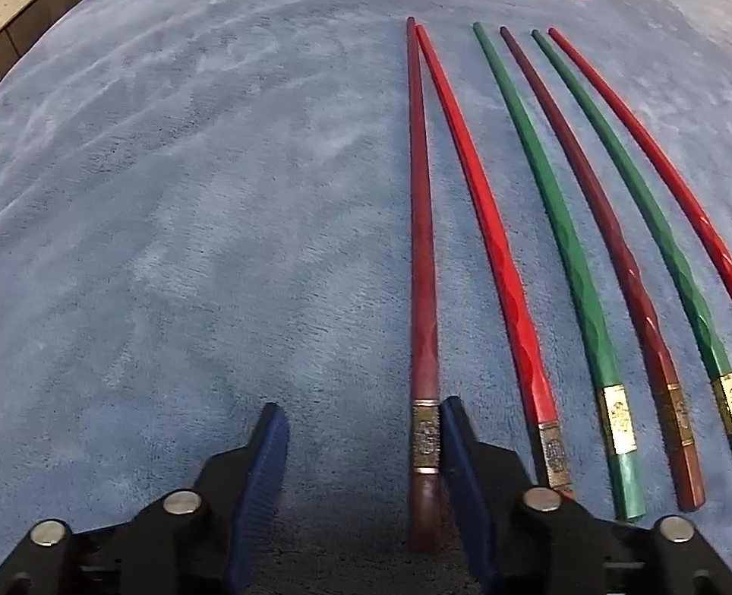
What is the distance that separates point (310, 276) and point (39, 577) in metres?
0.111

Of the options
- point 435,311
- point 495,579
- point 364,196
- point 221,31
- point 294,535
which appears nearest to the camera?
point 495,579

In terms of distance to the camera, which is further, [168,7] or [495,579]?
[168,7]

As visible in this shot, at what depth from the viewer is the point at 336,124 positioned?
0.176 metres

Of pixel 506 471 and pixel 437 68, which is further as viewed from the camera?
pixel 437 68

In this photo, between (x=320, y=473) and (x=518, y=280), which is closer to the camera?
(x=320, y=473)

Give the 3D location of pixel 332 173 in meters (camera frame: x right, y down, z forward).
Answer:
(-0.012, -0.044, 0.164)

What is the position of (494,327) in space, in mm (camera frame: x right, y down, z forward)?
(38, 9, 135)

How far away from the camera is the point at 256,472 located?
87 mm

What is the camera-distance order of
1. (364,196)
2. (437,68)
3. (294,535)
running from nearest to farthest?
1. (294,535)
2. (364,196)
3. (437,68)

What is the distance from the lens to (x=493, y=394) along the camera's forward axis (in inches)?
4.94

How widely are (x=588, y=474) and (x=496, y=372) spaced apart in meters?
0.040

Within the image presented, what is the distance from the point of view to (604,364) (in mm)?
125

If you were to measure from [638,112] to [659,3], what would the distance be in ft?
0.645

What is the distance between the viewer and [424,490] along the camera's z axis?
0.113m

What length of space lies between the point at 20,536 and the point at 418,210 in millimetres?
170

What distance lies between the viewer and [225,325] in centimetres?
13.5

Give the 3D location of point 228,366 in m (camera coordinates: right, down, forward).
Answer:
(-0.039, 0.020, 0.129)

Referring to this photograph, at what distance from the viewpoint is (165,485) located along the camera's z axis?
112mm

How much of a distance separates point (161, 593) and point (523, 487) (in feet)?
0.219

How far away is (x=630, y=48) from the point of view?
0.726 feet

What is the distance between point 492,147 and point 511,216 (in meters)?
0.035

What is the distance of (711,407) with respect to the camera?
0.120 m
